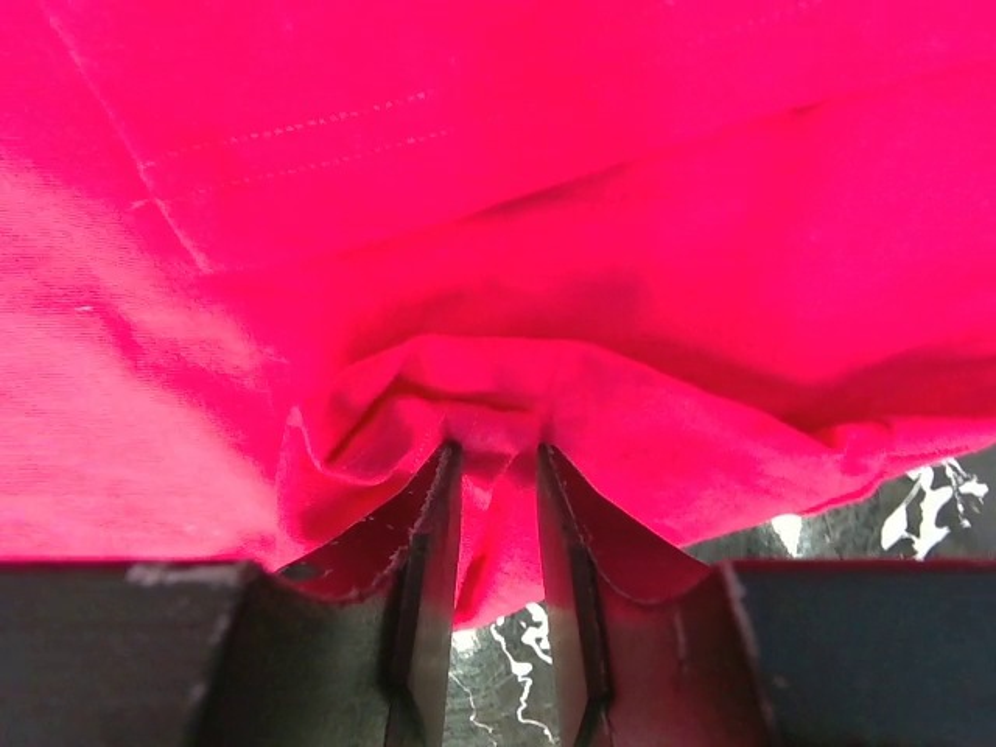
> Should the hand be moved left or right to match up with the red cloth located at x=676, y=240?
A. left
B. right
B
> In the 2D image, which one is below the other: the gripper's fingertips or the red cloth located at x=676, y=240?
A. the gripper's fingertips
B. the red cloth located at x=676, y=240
A
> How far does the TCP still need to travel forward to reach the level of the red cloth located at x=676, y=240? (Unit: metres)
0.021 metres
